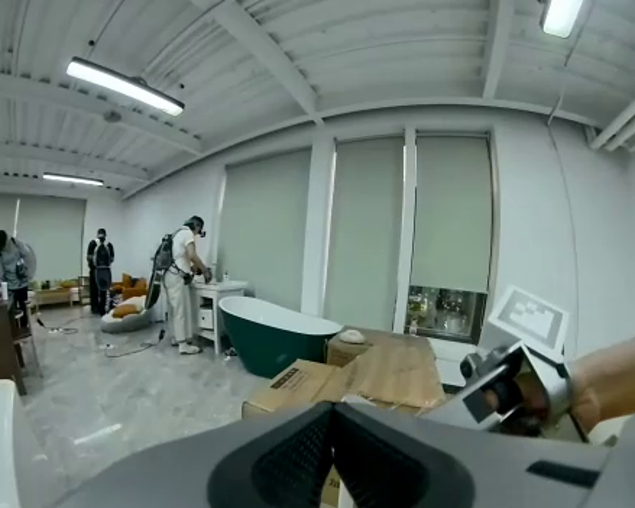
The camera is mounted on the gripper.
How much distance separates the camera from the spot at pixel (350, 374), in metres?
1.006 metres

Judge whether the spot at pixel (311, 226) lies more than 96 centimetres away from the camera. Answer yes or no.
yes

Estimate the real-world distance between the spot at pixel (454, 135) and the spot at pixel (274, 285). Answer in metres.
2.628 metres

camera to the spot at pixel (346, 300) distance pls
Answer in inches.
89.0 inches

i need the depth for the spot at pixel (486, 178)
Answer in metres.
1.791 metres

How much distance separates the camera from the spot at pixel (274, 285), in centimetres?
266.1 centimetres

